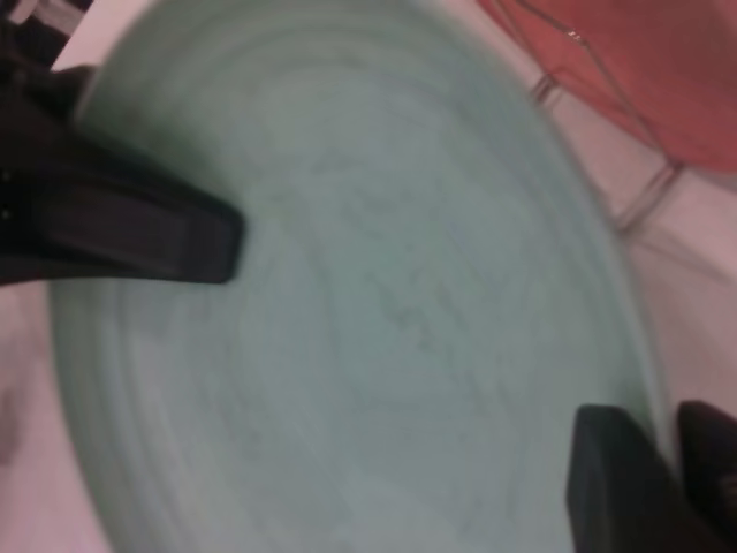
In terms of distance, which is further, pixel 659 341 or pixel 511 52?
pixel 511 52

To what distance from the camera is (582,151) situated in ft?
1.13

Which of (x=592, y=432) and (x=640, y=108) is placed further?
(x=640, y=108)

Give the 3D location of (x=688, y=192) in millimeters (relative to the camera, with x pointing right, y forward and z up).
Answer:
(143, 311, 39)

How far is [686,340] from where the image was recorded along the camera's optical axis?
11.61 inches

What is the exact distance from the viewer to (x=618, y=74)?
0.905ft

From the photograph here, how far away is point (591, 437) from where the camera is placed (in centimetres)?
11.0

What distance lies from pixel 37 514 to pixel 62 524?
0.114 feet

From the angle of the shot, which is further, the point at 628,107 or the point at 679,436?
the point at 628,107

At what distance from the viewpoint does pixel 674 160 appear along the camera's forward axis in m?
0.32

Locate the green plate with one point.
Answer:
(369, 311)

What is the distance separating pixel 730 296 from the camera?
29.0 cm

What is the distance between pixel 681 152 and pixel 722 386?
10.0 cm

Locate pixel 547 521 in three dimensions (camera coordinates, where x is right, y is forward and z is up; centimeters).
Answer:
(3.5, 13.2, -4.5)

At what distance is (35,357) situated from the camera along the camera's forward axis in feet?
1.92

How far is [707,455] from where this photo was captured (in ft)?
0.37

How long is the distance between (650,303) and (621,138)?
8.2cm

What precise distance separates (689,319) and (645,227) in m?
0.05
